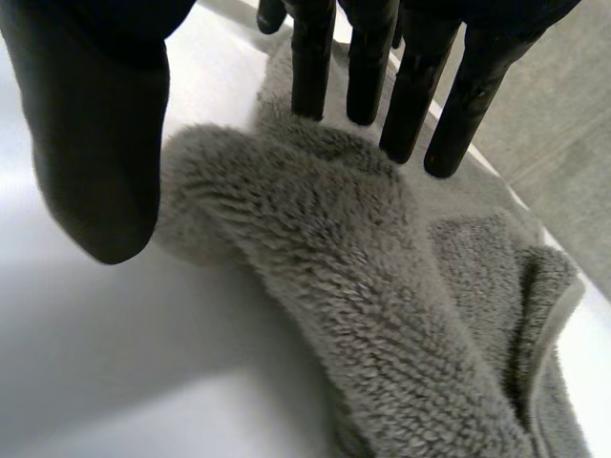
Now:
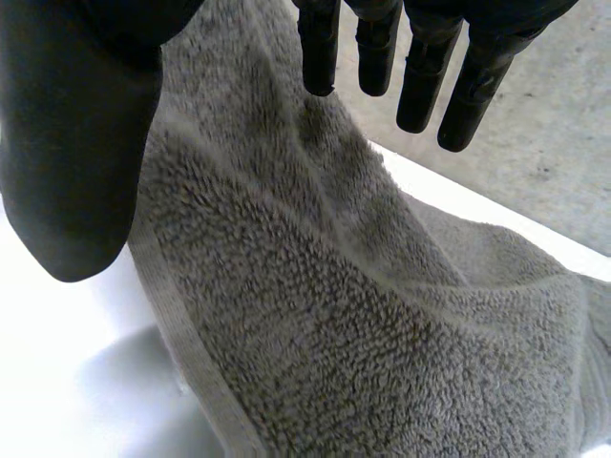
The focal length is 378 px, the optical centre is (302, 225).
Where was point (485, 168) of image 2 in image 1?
[585, 230]
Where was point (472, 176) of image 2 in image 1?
[567, 232]
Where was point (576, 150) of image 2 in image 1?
out of view
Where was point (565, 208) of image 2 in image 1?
out of view
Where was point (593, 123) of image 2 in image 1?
out of view
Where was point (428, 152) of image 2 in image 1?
[534, 189]
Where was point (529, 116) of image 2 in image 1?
out of view
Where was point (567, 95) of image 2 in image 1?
out of view
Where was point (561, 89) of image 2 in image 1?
out of view
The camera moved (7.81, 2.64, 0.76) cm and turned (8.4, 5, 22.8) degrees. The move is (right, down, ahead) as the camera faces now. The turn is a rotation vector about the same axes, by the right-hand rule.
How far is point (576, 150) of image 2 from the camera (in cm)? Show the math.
Match in image 1: out of view, so can't triangulate
Depth ≈ 55.3 cm
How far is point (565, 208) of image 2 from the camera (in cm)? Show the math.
Match in image 1: out of view, so can't triangulate
Depth ≈ 57.3 cm
